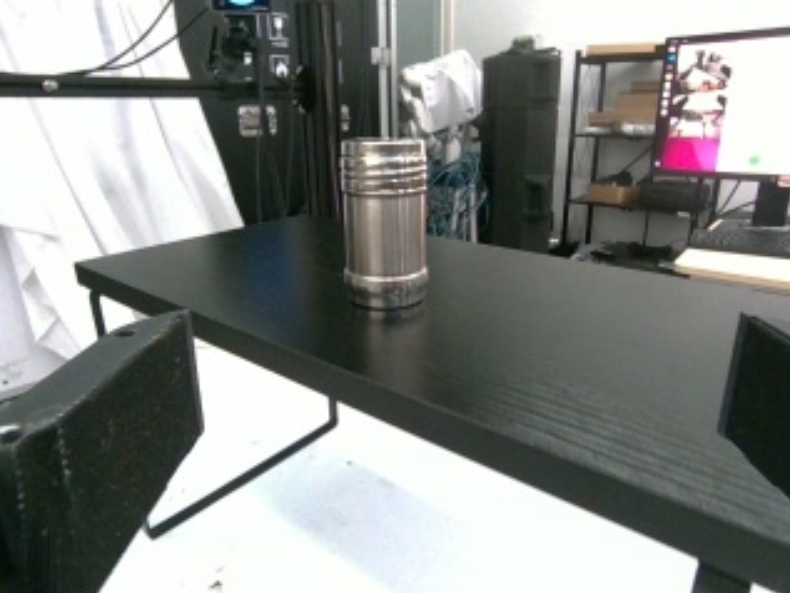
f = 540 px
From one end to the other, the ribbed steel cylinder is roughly 8.1 centimetres.
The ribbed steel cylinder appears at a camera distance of 25.1 centimetres.
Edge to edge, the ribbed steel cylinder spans 3.8 centimetres.
